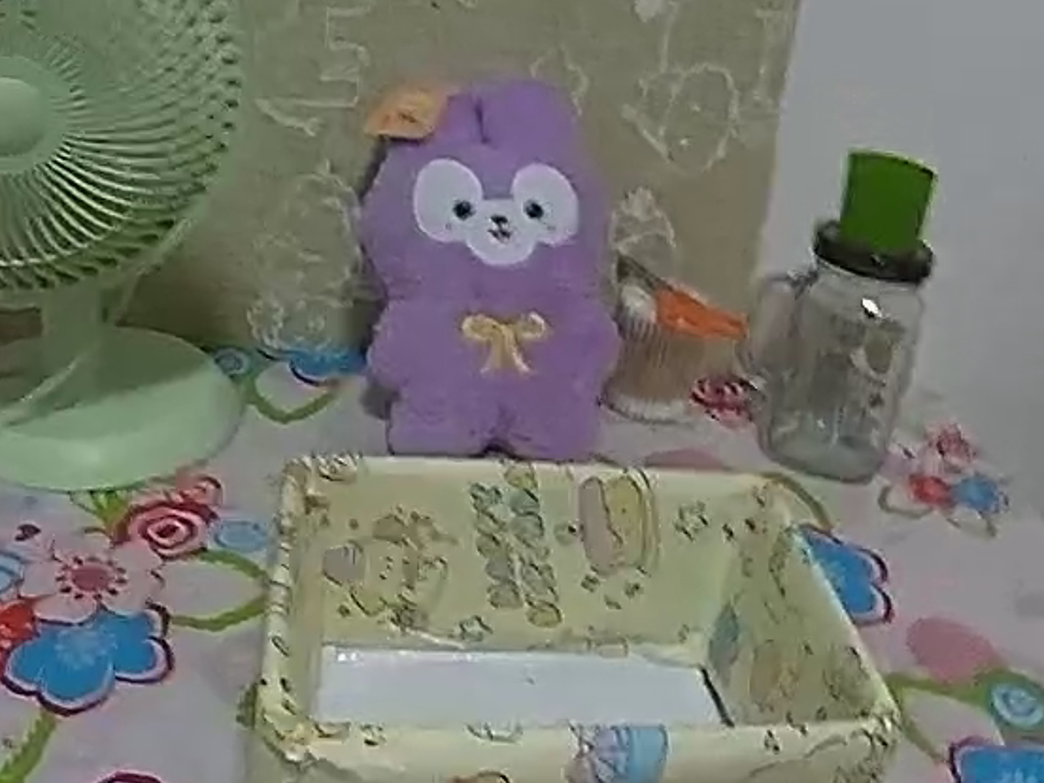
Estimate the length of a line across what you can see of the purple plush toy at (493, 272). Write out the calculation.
Physical span ≈ 13.5 cm
Opposite edges: (374, 281), (609, 265)
Apparent span = √((609 − 374)² + (281 − 265)²) = 236 px
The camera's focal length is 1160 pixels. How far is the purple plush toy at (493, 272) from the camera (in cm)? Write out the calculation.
Depth = focal length × physical span / apparent span = 1160 × 13.5 / 236 = 66.4 cm
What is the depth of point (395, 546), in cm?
46.1
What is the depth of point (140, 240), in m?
0.534
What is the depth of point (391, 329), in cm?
64.4
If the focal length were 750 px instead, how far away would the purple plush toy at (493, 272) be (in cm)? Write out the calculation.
Depth = focal length × physical span / apparent span = 750 × 13.5 / 236 = 42.9 cm
